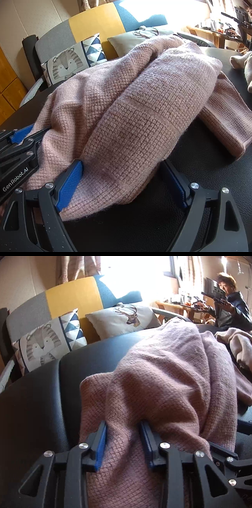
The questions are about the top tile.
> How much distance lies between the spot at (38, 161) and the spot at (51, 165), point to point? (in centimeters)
1.5cm
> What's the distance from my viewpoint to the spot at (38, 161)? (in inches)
3.5in
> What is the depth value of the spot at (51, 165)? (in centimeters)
9.0cm
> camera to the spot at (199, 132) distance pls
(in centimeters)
14.3cm
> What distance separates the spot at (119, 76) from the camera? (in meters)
0.118m
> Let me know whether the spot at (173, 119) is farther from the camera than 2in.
yes
